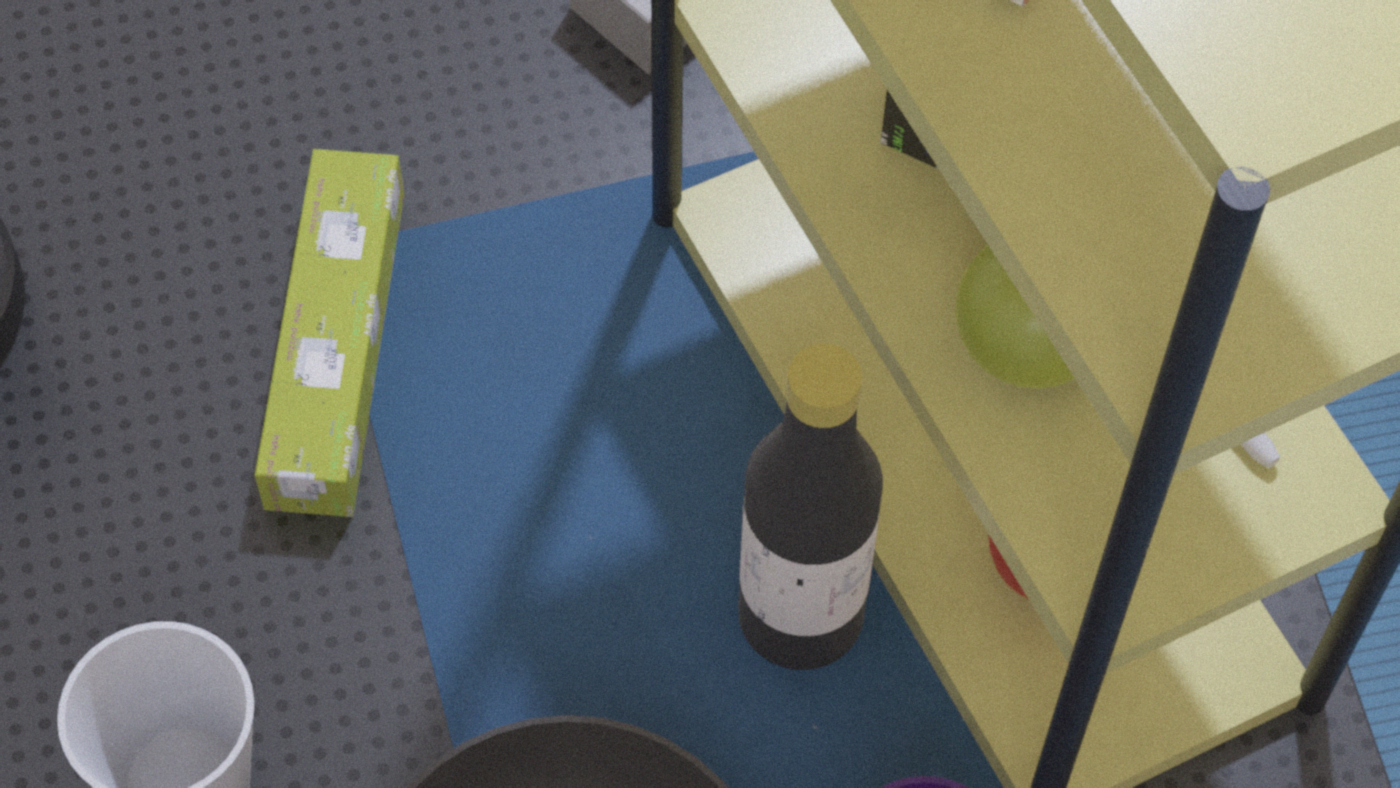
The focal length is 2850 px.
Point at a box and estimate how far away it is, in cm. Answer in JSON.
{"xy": [331, 334], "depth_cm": 138.6}
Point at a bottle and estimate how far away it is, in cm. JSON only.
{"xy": [810, 519], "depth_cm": 121.4}
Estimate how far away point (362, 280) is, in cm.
140.1
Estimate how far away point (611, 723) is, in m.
1.26
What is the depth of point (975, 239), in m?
1.23
